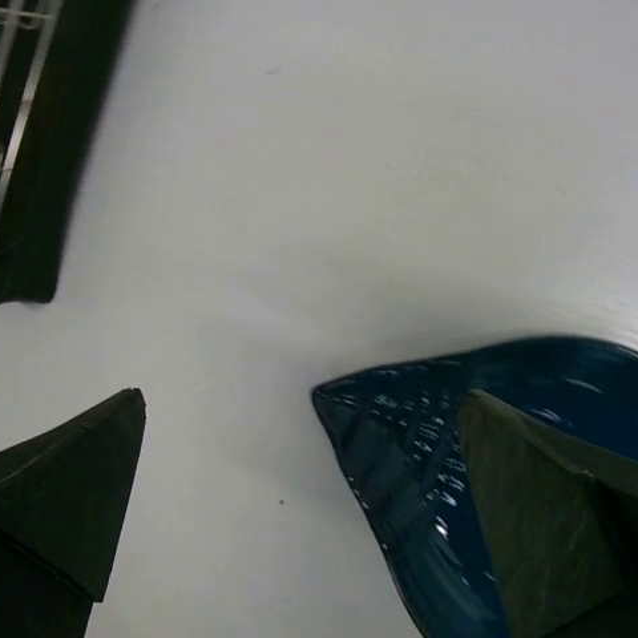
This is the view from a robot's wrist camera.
Q: In a straight line, how far is the blue plate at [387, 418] from the fingertips? Give it in centimetres. Format: JSON
A: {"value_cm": 11.6}
